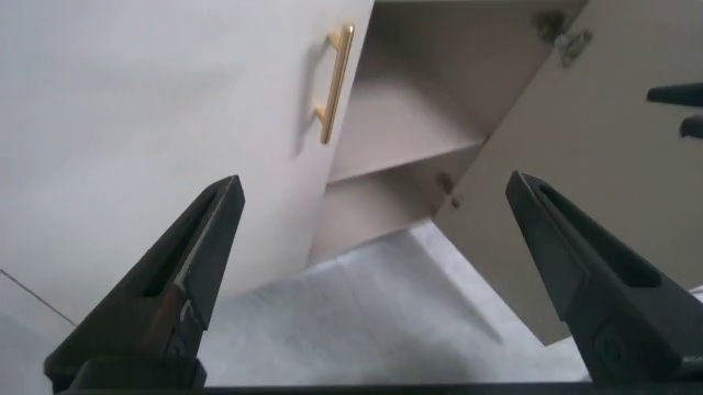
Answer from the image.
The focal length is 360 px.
**Question:** Tell me: point (517, 277) or point (643, 26), which is nearer the camera? Tell me briefly.
**Answer:** The nearer to the camera, of point (517, 277) and point (643, 26), is point (643, 26).

**Question:** For point (390, 177) and point (152, 71), whose distance to the camera is larger? Tell me briefly.
**Answer:** Between point (152, 71) and point (390, 177), the one that lies farther from the camera is point (390, 177).

**Question:** Ranking point (426, 76) and point (558, 172) by distance from the camera, which comes out farther? Tell me briefly.
**Answer:** Of the pair point (426, 76) and point (558, 172), the one farther out is point (426, 76).

**Question:** If I'm looking through this camera, how far away is point (520, 338) (m)? Tell me briefly.
**Answer:** The range from the camera to point (520, 338) is 0.986 m.

**Question:** what's the real distance point (390, 177) to point (558, 172)
[m] Tell me briefly.
**Answer:** Between point (390, 177) and point (558, 172), the distance is 0.434 m.

**Question:** Point (517, 277) is how far from point (152, 71) (m)? Tell me briefly.
**Answer:** Taking depth into account, point (152, 71) and point (517, 277) are 0.837 m apart.

**Question:** Measure the straight-line distance from point (426, 76) to point (520, 338). [m] Tell me briefly.
**Answer:** The direct distance between point (426, 76) and point (520, 338) works out to 0.746 m.

